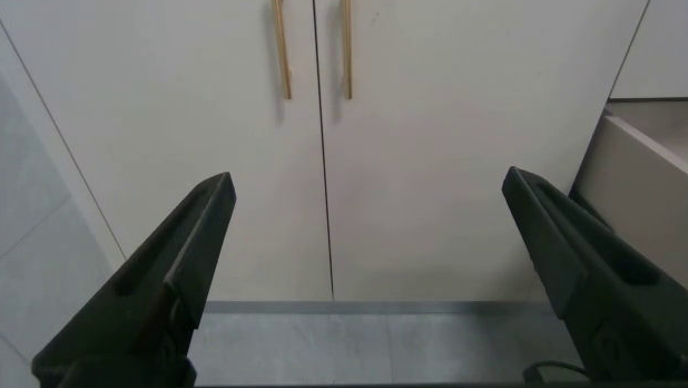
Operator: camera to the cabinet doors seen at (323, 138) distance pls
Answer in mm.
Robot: 492mm, roughly.
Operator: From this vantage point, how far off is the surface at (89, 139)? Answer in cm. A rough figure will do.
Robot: The surface at (89, 139) sits about 50cm away.
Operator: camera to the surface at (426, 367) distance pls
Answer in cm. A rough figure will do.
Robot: Depth: 68cm.
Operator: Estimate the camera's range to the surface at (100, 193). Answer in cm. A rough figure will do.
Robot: The depth is 55cm.
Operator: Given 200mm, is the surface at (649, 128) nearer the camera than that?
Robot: no
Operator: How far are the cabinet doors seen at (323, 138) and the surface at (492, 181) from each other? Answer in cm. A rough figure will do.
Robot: It comes to 25cm.
